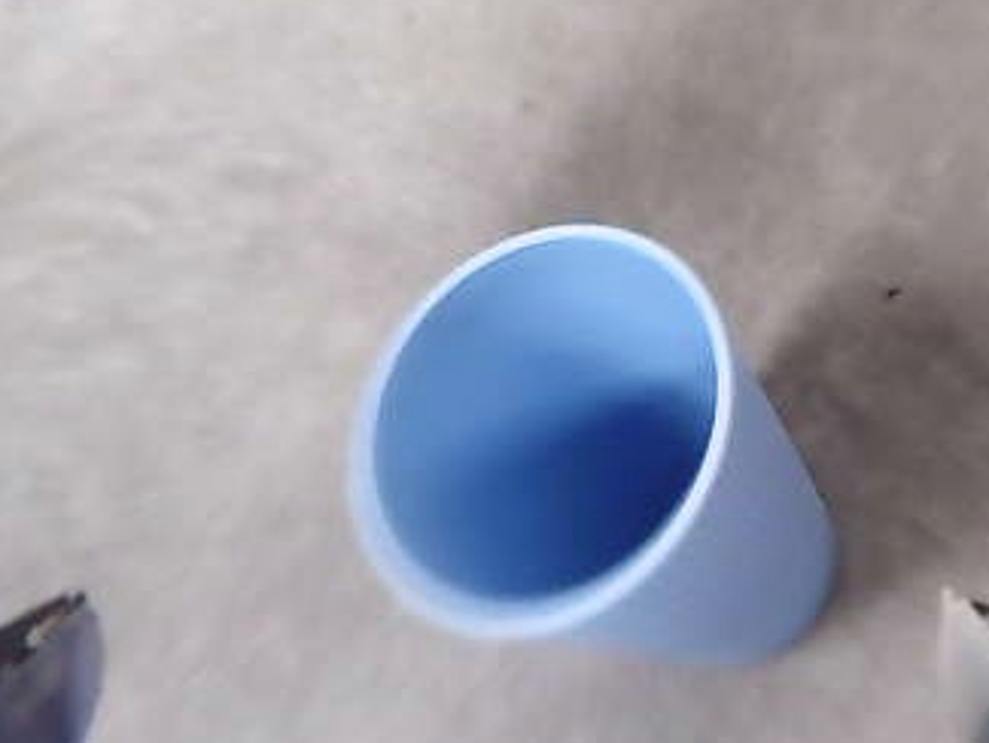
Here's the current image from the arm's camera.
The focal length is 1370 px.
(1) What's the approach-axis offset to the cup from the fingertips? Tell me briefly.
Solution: Something like 20.1 cm.
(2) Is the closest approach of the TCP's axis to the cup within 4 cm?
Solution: No
